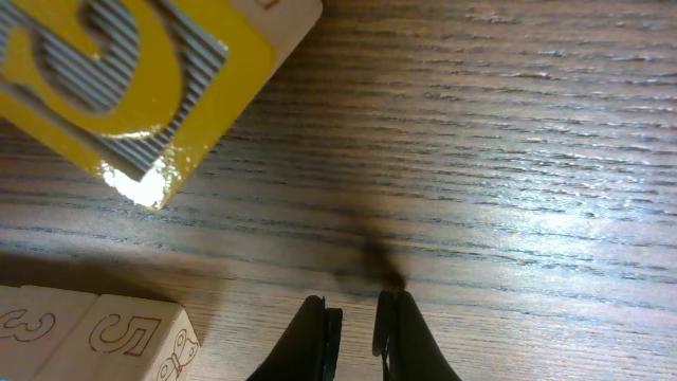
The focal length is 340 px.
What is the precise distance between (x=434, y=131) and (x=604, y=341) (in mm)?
86

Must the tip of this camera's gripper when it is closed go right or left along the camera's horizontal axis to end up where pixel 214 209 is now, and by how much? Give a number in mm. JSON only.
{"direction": "left", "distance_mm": 31}

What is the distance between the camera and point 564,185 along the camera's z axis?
0.234 ft

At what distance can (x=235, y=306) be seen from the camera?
0.367ft

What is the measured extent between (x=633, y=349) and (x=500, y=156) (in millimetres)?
81

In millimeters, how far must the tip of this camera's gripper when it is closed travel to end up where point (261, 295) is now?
26

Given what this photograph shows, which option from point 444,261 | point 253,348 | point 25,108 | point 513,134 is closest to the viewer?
point 25,108

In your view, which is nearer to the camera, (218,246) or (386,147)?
(386,147)

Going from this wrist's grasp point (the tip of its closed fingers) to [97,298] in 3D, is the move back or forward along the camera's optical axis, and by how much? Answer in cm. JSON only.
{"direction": "forward", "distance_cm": 2.0}

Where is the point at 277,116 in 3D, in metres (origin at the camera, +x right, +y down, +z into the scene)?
(-0.012, -0.015, 0.071)

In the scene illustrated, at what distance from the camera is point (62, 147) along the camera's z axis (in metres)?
0.043

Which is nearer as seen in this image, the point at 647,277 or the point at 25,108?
the point at 25,108

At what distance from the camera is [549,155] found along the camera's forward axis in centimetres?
6.8

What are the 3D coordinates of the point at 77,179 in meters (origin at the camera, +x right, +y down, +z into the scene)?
(-0.067, -0.003, 0.089)

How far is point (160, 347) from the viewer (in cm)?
10.3

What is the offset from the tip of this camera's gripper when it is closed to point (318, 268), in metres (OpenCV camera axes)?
(-0.004, -0.013, 0.001)

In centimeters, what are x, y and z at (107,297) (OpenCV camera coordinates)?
(-7.7, 3.7, 11.5)

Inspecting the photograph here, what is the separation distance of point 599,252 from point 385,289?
0.173 feet

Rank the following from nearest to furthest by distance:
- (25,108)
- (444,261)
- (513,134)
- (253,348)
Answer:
(25,108), (513,134), (444,261), (253,348)

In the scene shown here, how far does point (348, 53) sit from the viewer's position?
0.062 meters

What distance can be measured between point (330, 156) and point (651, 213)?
0.228ft

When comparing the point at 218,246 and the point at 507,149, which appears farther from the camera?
the point at 218,246

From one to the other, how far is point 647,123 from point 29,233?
159mm

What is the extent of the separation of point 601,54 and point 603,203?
0.107 ft

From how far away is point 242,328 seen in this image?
0.119 m

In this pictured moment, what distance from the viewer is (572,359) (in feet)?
0.345

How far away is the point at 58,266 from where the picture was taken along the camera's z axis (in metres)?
0.112
